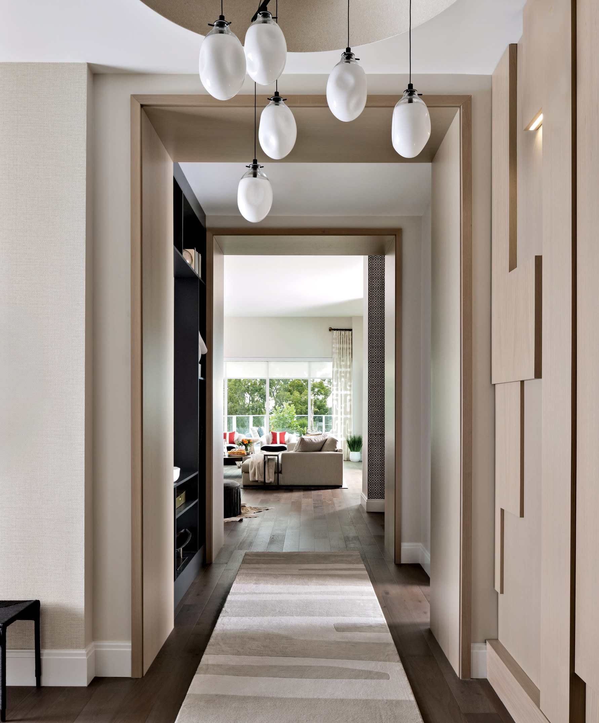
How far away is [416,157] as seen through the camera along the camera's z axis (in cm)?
304

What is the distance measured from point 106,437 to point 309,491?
5.92 meters

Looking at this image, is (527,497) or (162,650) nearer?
(527,497)

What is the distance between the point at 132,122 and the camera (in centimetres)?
249

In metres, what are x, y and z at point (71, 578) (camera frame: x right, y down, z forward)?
(-0.94, 0.90, 2.37)

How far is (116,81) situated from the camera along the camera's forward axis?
2.51 metres

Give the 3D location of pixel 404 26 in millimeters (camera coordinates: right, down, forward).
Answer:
(384, -1227, 2096)

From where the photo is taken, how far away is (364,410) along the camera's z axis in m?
6.91

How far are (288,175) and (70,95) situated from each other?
1523mm

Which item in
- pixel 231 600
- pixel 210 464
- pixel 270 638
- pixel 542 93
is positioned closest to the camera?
pixel 542 93

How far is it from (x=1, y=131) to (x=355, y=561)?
3529 millimetres

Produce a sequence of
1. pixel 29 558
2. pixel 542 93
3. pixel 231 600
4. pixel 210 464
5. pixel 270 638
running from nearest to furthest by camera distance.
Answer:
pixel 542 93, pixel 29 558, pixel 270 638, pixel 231 600, pixel 210 464

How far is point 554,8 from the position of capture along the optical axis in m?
1.87

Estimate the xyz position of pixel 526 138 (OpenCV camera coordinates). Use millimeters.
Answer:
(879, -863, 2219)

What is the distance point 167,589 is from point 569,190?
254 centimetres

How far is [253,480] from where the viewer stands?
27.9 feet

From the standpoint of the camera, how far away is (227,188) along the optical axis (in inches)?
153

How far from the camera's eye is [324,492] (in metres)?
8.04

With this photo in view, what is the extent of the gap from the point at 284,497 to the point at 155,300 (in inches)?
210

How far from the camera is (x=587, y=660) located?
1.63m

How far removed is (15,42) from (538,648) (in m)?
3.02

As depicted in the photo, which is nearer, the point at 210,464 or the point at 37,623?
the point at 37,623

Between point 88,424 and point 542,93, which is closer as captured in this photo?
point 542,93
